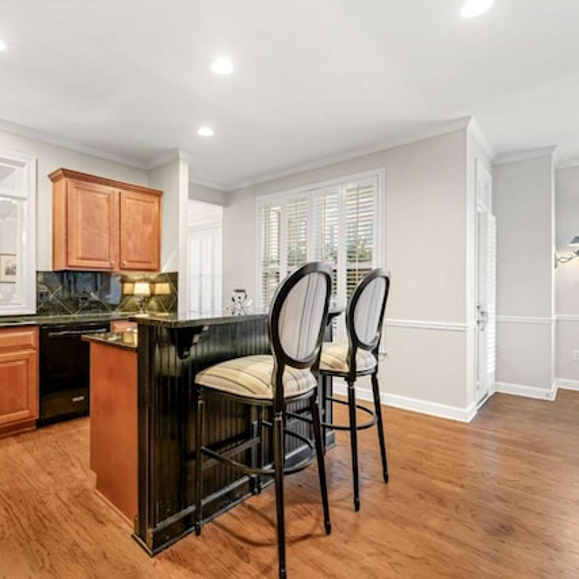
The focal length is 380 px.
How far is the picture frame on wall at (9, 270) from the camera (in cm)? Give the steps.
Opposite edges: (8, 253), (8, 283)
Actual size ≈ 31.0 cm
Apparent size = 283 - 253 = 30 px
Distance from the camera = focal length · actual size / apparent size = 380 · 31.0 / 30 = 392.7 cm
